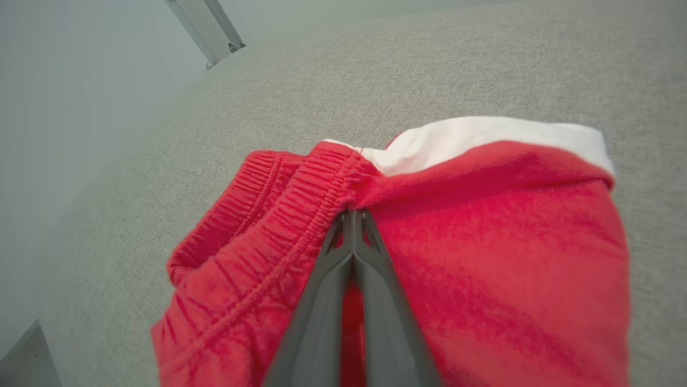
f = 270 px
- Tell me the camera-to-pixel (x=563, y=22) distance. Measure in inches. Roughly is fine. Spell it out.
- Seven inches.
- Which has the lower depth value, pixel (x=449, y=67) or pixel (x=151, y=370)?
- Pixel (x=151, y=370).
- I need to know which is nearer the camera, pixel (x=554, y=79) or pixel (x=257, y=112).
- Pixel (x=554, y=79).
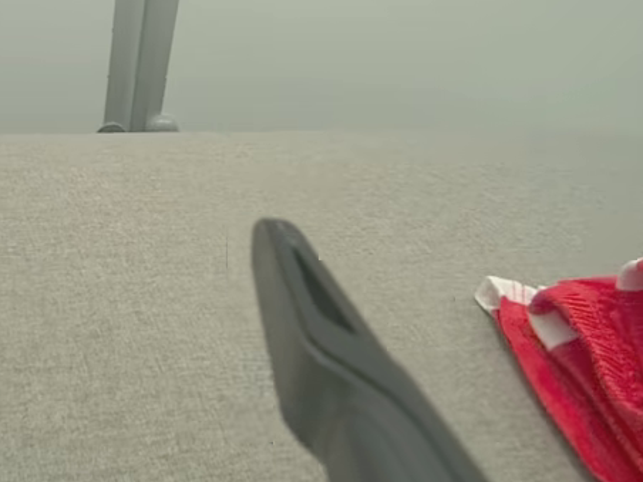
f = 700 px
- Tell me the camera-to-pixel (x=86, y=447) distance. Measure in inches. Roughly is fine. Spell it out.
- Nine inches.
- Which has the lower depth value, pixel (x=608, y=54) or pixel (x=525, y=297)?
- Pixel (x=525, y=297).
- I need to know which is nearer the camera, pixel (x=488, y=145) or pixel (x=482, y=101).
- Pixel (x=488, y=145).
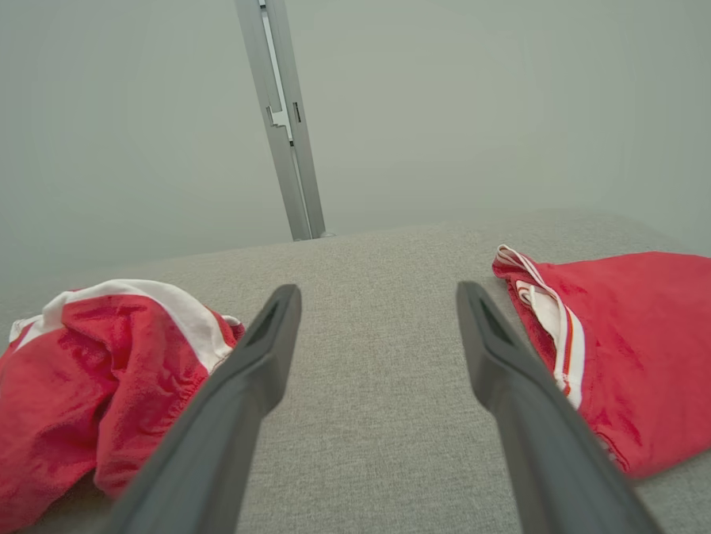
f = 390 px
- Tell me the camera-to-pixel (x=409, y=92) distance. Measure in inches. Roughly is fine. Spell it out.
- Twenty-three inches.
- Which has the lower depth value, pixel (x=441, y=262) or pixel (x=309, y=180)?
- Pixel (x=441, y=262).
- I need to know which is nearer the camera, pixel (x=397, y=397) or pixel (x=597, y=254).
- Pixel (x=397, y=397).
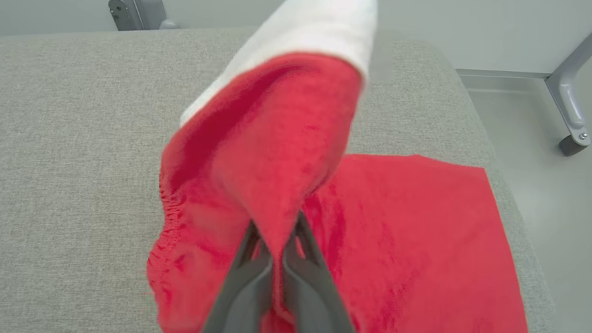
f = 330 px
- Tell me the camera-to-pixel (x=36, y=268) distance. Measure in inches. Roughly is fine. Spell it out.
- Nine inches.
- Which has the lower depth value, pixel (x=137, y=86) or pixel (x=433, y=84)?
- Pixel (x=137, y=86).
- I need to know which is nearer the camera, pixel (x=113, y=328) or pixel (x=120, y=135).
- Pixel (x=113, y=328).
